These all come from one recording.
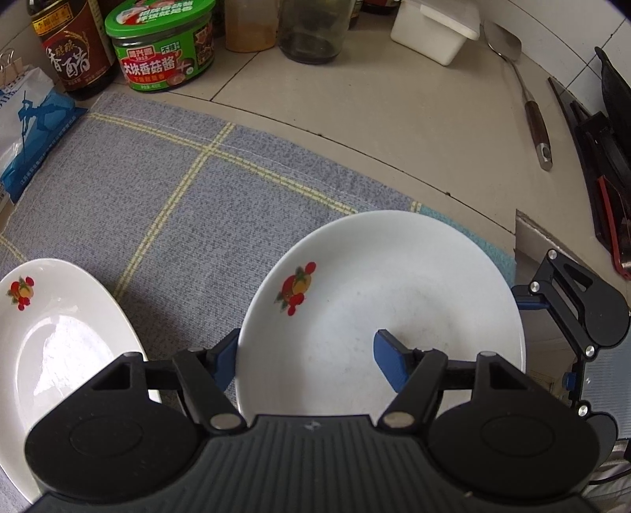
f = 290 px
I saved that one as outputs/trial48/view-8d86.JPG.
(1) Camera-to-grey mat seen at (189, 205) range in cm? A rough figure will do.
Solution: 18
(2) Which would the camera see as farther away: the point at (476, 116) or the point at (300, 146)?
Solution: point at (476, 116)
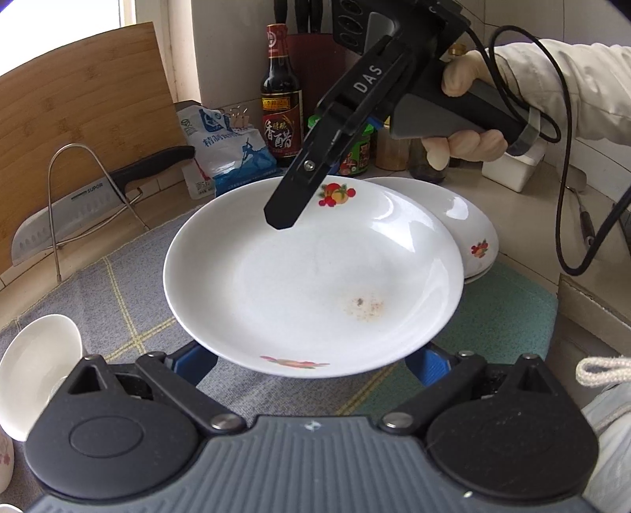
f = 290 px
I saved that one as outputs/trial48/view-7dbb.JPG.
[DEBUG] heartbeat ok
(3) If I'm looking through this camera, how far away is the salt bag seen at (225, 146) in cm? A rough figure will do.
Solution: 39
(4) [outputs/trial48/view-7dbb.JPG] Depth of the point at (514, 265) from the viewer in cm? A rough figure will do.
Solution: 28
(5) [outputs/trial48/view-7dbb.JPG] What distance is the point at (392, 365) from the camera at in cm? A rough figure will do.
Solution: 20
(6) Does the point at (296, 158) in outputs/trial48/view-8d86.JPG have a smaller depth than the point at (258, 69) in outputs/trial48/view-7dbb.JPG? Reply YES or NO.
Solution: YES
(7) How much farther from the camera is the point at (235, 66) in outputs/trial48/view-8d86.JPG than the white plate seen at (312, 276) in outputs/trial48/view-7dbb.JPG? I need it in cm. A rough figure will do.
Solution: 5
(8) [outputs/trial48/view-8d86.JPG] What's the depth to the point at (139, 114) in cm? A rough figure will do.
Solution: 20
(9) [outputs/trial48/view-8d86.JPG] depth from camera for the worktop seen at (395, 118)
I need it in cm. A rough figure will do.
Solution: 24
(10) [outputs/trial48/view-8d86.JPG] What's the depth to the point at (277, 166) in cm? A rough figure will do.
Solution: 20
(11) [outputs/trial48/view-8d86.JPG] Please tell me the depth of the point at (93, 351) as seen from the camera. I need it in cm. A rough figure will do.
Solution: 14
